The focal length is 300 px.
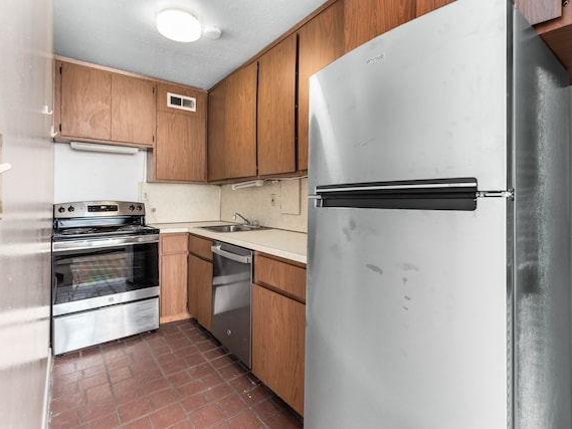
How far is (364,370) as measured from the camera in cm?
101

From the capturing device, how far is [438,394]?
2.64ft

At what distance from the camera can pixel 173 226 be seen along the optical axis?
9.86 ft

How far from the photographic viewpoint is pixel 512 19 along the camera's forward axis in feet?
2.36

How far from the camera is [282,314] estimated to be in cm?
167

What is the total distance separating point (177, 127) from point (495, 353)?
3.11m

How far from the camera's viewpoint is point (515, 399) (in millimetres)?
704

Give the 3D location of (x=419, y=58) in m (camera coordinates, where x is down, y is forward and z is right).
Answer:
(-0.44, 0.86, 0.38)

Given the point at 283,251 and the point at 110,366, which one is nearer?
the point at 283,251

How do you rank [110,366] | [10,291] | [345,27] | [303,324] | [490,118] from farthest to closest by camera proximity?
1. [110,366]
2. [303,324]
3. [345,27]
4. [490,118]
5. [10,291]

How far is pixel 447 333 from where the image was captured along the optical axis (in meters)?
0.79

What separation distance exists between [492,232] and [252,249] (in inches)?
54.8

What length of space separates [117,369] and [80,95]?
87.5 inches

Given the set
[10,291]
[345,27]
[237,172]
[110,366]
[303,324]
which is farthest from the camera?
[237,172]

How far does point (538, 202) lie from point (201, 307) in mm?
2444

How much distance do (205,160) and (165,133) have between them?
47 cm

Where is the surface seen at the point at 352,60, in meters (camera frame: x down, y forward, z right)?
(-0.54, 1.05, 0.23)

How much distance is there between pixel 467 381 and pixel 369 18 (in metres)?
1.26

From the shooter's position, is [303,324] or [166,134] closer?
[303,324]

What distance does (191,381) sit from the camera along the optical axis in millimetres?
1957

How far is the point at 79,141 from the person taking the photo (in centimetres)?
267

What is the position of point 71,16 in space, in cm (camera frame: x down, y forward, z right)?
(-126, 192, -136)
